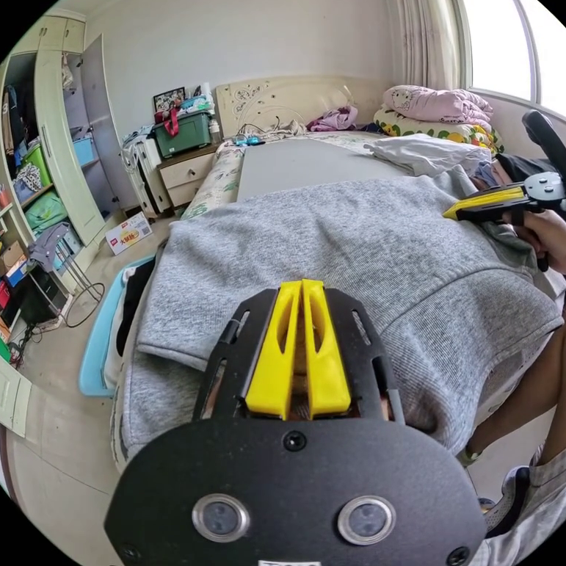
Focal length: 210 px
The z-distance from the camera to the surface at (187, 200) is 199 cm.
The surface at (390, 289) is at a depth of 20 cm.
The z-distance from the camera to the surface at (238, 106) is 188 cm.
The camera's distance to the surface at (266, 132) comes out to 182 cm.
The range from the camera to the surface at (144, 222) is 186 cm.
The surface at (141, 202) is at a depth of 196 cm.
